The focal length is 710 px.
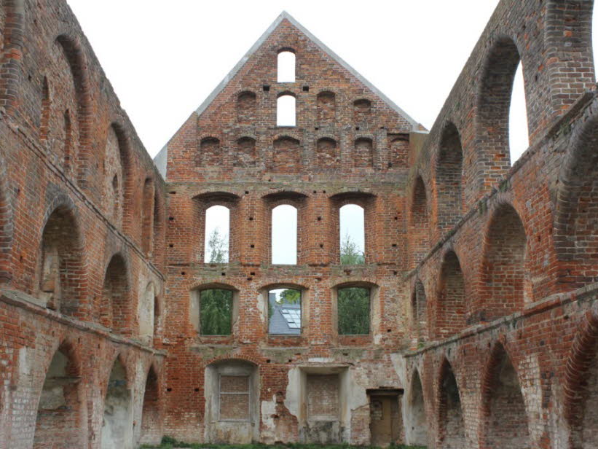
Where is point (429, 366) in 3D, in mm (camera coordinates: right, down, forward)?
(2893, 3160, 15802)

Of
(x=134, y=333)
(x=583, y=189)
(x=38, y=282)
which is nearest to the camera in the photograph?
(x=583, y=189)

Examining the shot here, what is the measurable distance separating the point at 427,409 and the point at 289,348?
435 centimetres

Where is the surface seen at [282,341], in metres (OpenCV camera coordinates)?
(-0.45, 3.17, 19.31)

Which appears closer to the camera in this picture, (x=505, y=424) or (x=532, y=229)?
(x=532, y=229)

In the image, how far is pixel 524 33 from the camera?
10.2m

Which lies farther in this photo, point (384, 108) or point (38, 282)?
point (384, 108)

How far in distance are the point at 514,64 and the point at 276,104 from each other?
10033 millimetres

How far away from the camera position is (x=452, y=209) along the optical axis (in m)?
15.6

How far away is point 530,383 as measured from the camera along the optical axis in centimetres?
961

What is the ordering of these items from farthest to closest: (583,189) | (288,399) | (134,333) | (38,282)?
(288,399) > (134,333) > (38,282) > (583,189)

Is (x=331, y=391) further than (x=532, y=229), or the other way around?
(x=331, y=391)

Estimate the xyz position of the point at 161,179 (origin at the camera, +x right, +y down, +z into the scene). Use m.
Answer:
(-3.72, -1.21, 19.28)

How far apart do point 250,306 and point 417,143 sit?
6334 millimetres

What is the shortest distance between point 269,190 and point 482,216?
9.04 metres

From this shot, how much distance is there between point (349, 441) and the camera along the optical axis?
18.4 metres

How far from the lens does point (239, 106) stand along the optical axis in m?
21.0

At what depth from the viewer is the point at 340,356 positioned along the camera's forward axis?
62.0 feet

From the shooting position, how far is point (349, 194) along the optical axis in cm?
2014

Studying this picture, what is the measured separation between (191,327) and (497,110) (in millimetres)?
10502

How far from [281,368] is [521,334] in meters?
9.89

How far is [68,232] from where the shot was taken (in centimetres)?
1166

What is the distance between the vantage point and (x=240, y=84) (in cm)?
2094
